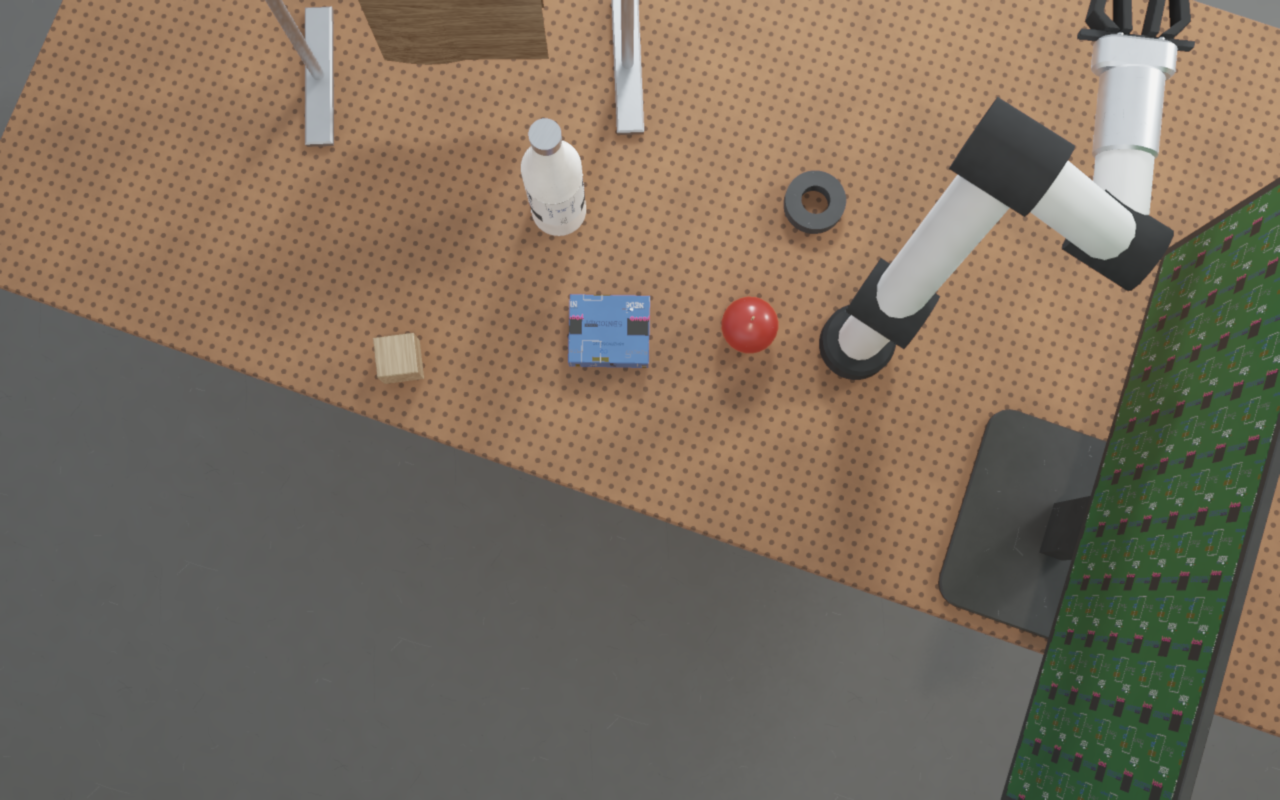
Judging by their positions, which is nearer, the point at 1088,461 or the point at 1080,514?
the point at 1080,514

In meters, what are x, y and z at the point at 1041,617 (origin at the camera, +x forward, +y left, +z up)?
(1.310, -0.419, -0.227)

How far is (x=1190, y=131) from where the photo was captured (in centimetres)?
140.2

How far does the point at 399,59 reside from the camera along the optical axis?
1328 millimetres

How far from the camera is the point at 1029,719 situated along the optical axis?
1.15 m

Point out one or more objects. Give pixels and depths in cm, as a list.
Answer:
- box [609, 331]: 133.4 cm
- monitor [1137, 527]: 104.9 cm

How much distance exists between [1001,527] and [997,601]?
0.254ft

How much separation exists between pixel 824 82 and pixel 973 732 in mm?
1149

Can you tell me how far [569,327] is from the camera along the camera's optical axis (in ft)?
4.38

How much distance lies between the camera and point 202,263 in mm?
1370

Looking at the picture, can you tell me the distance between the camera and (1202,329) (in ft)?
3.47

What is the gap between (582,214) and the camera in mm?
1357

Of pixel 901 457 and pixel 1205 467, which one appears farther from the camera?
pixel 901 457

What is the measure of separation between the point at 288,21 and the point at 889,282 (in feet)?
2.13

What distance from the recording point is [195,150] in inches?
54.68

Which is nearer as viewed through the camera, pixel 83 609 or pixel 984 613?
pixel 984 613

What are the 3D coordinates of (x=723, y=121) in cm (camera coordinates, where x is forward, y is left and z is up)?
(139.9, -9.3, 31.0)

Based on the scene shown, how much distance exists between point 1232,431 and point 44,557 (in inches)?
72.40
